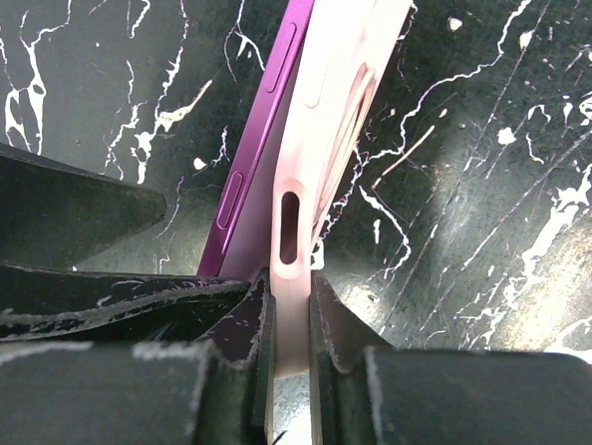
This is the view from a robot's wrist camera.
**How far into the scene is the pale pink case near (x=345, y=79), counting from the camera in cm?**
9.6cm

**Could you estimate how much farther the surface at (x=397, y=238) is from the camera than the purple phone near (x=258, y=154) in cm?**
6.8cm

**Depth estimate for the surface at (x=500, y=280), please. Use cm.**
16.9cm

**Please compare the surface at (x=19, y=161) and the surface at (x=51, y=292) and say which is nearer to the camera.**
the surface at (x=51, y=292)

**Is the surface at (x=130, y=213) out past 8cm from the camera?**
yes

